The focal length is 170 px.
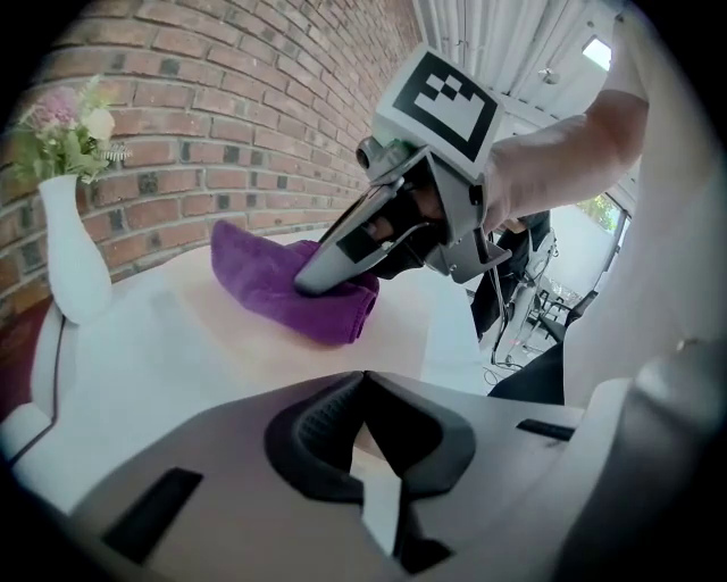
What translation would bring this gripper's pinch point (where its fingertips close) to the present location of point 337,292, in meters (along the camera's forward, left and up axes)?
(0.035, 0.031, 0.051)

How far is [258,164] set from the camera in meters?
0.370

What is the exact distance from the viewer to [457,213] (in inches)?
3.42

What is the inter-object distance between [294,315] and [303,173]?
0.621m

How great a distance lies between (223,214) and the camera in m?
0.348

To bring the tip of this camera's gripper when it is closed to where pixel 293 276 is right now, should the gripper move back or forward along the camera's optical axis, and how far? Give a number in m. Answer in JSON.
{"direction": "forward", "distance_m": 0.023}

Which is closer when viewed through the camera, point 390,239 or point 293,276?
point 390,239

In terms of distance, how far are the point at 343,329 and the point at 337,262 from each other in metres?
0.064

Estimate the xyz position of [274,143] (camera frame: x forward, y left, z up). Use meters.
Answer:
(0.378, 0.267, 0.429)

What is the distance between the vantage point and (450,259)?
0.416 ft

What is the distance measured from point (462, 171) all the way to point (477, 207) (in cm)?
2.4

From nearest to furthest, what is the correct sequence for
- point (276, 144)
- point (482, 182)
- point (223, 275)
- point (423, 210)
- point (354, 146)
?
1. point (482, 182)
2. point (423, 210)
3. point (223, 275)
4. point (276, 144)
5. point (354, 146)

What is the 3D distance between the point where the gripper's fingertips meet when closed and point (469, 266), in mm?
110

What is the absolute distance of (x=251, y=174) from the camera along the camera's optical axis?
36.9 cm

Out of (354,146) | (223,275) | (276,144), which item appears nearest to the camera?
(223,275)

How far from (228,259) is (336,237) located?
0.104 metres

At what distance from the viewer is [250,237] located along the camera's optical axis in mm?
126

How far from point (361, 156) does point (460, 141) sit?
8.4 cm

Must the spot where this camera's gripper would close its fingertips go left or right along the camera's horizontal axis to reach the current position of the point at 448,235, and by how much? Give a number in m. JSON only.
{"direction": "right", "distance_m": 0.043}

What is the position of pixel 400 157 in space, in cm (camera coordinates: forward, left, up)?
(8.7, -2.1, 8.0)

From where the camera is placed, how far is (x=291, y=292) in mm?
136

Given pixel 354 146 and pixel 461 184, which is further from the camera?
pixel 354 146

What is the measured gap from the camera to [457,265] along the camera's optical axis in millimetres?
129

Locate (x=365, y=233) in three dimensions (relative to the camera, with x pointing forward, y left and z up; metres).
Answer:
(0.103, 0.000, 0.035)

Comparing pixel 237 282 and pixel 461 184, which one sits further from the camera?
pixel 237 282

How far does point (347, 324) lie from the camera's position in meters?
0.148

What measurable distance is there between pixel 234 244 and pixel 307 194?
599 millimetres
